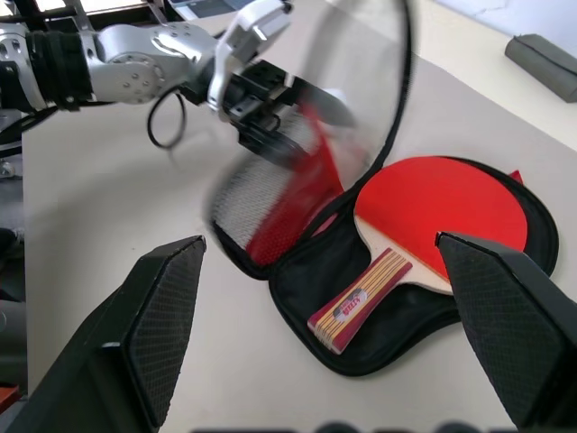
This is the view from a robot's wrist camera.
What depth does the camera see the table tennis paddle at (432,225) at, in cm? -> 31.8cm.
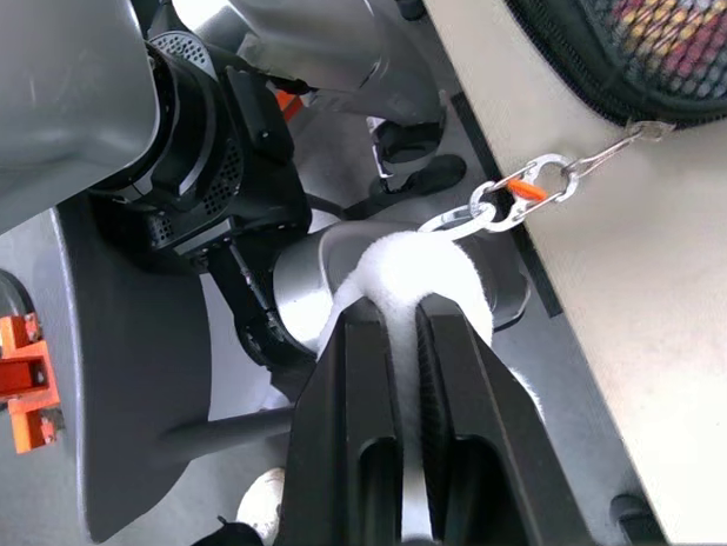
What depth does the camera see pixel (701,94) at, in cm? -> 13.8cm.
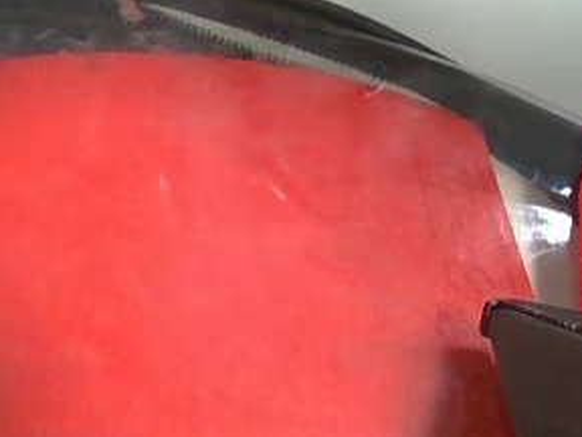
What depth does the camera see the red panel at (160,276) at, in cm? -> 11.2cm.
